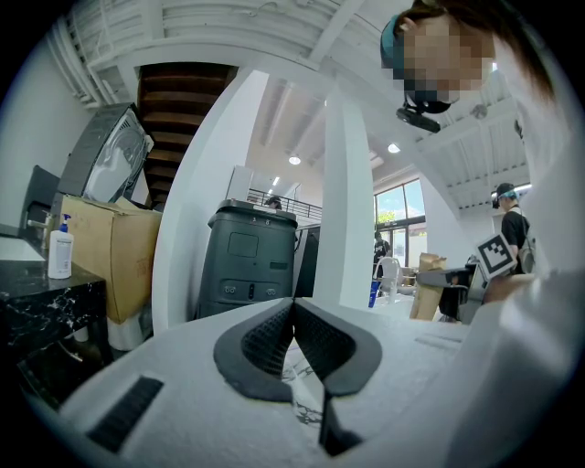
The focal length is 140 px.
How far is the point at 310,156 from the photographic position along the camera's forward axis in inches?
223.87

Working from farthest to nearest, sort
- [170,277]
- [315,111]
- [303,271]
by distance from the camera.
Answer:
[315,111]
[303,271]
[170,277]

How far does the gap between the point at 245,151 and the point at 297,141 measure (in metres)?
3.639

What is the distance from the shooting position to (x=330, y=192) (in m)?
0.804

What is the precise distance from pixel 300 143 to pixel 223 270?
6.105m

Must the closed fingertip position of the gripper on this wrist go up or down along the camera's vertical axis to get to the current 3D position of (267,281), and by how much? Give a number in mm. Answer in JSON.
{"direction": "down", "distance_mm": 235}

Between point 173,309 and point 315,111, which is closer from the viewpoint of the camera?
point 173,309

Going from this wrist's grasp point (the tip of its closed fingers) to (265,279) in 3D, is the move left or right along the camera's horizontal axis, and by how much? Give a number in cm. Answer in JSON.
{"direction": "left", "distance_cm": 16.9}

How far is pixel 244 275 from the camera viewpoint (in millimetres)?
717

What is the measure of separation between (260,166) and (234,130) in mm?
4732

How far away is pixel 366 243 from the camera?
0.652 meters

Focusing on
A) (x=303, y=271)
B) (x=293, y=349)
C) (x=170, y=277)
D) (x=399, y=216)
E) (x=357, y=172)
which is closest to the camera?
(x=293, y=349)

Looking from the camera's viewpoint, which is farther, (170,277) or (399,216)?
(399,216)

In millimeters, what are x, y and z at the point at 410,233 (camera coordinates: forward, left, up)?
(4607, -4713, -95)

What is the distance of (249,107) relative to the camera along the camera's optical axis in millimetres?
1396

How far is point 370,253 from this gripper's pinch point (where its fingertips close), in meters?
0.673

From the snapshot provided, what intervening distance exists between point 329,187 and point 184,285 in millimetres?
1087

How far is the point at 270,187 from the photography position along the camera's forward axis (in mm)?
5921

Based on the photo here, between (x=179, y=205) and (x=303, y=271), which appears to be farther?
(x=303, y=271)

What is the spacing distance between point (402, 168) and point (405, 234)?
2.873m

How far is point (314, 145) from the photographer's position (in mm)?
5279

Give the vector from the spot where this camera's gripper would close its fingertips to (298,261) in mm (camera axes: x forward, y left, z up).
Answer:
(1070, -33, -213)

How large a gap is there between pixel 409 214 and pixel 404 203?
57.1cm

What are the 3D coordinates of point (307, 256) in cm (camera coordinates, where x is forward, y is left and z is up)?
(112.7, -11.5, -20.8)

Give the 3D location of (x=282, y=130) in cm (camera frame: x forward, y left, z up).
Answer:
(497.9, 44.4, 417.7)

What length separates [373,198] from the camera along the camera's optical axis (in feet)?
2.356

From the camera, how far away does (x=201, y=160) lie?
646mm
